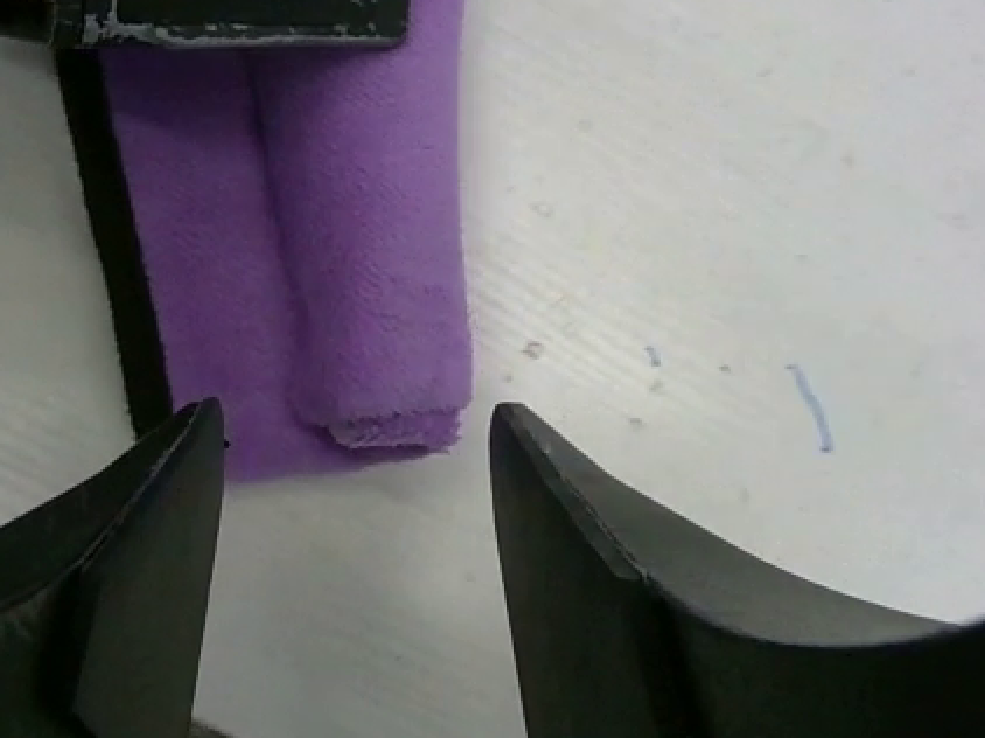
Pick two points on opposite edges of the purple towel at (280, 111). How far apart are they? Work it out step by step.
Physical span ≈ 7.9 cm
Opposite edges: (111, 114), (459, 108)
Apparent span = √((459 − 111)² + (114 − 108)²) = 348 px
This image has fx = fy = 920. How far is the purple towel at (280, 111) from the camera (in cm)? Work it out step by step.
Depth = focal length × physical span / apparent span = 920 × 7.9 / 348 = 20.9 cm
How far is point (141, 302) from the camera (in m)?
0.217
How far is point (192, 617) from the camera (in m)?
0.122
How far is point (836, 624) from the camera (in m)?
0.062
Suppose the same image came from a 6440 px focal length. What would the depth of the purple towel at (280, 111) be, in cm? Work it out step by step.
Depth = focal length × physical span / apparent span = 6440 × 7.9 / 348 = 146.2 cm
